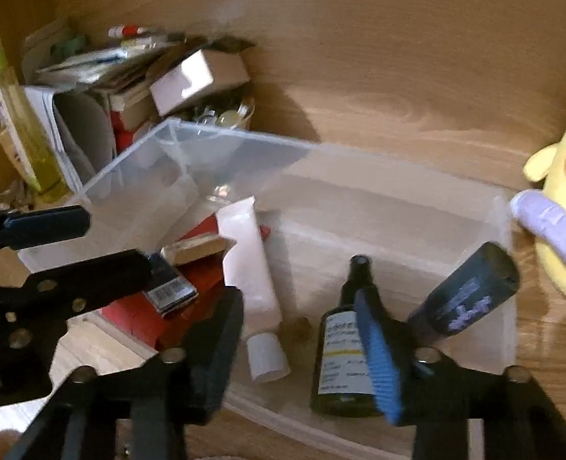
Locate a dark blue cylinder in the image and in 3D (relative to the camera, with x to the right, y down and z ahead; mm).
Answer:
[470,287], at (76, 24, 110)

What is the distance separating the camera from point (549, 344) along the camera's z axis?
15.3 centimetres

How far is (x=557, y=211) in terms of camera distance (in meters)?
0.142

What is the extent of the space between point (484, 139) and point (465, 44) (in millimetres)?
95

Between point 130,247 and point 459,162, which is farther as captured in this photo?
point 459,162

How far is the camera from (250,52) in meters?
0.286

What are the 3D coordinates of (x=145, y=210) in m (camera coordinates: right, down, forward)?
(-0.111, -0.015, 0.237)

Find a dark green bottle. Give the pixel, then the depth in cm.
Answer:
(338, 364), 13.4 cm

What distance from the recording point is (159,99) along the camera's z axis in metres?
0.270

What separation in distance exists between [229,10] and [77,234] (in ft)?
0.837

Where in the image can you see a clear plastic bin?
(404, 171)

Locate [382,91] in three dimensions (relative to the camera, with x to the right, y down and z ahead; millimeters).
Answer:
(93, -130, 265)

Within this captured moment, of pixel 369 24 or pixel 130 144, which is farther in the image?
pixel 130 144

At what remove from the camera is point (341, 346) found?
14.0 centimetres

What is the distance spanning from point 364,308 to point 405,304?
10.2 centimetres

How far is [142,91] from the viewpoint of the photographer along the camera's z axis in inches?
10.55

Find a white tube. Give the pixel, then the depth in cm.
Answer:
(251, 282), 19.9 cm

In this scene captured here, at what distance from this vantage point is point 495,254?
107 millimetres

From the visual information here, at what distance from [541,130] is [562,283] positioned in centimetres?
15.4

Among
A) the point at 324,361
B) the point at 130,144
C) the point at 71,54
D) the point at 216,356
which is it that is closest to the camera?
the point at 216,356

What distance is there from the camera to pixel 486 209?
0.170m
